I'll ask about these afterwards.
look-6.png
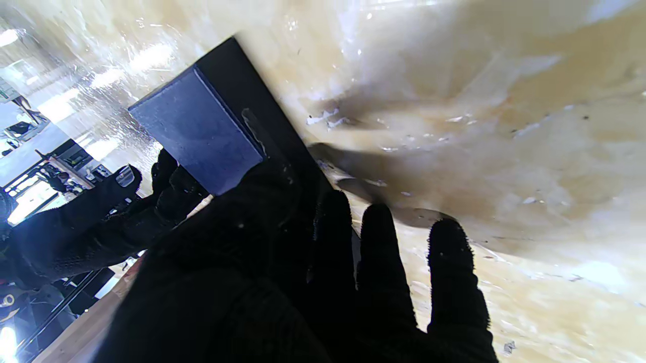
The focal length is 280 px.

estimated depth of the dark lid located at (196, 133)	158 mm.
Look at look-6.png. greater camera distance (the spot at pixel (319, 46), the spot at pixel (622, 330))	The spot at pixel (622, 330).
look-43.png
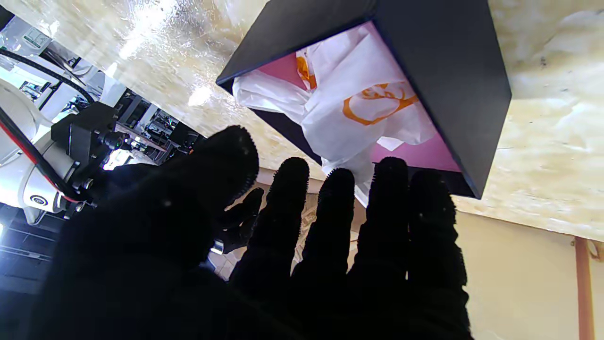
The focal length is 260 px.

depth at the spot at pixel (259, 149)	605 mm.
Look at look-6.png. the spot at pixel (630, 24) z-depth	59 mm.
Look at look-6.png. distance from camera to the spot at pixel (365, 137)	129 mm.
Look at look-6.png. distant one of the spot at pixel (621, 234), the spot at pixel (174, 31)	The spot at pixel (174, 31).
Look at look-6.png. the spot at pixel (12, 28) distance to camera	297 mm.
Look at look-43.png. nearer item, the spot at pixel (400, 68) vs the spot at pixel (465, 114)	The spot at pixel (400, 68).
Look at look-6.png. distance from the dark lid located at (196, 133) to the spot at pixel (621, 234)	195 mm.
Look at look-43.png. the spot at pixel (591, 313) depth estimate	277 mm.
